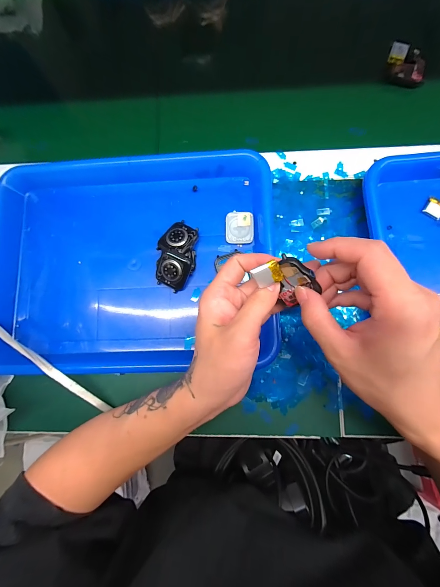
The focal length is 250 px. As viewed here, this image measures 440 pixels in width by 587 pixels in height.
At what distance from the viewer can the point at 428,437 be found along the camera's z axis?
165 millimetres

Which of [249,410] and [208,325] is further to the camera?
[249,410]

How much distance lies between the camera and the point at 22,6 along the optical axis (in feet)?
1.635

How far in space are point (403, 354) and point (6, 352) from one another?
38.7 cm

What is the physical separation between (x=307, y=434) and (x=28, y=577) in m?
0.262

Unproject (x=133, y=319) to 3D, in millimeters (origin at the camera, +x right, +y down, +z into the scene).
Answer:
(-104, 31, 298)

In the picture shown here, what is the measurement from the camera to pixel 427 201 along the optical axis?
0.287 metres

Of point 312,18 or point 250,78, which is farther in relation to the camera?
point 250,78

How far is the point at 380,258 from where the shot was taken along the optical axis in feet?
0.488

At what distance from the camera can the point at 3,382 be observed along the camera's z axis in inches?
11.48

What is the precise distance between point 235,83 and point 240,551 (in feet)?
3.722

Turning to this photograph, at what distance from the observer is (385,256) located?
0.148m

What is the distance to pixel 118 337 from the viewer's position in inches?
11.67

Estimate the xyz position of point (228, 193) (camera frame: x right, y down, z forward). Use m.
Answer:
(0.011, -0.126, 0.314)

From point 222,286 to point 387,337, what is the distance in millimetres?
118

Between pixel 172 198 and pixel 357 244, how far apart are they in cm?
22.9

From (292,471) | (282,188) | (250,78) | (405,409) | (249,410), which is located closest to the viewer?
(405,409)

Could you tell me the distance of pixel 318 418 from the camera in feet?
0.896

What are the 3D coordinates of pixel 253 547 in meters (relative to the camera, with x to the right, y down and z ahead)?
(0.033, 0.254, 0.247)

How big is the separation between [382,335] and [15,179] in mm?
417

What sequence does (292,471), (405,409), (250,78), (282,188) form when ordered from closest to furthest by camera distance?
(405,409) → (282,188) → (292,471) → (250,78)

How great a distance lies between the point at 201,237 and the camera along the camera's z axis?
305 millimetres

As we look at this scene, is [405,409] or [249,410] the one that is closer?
[405,409]
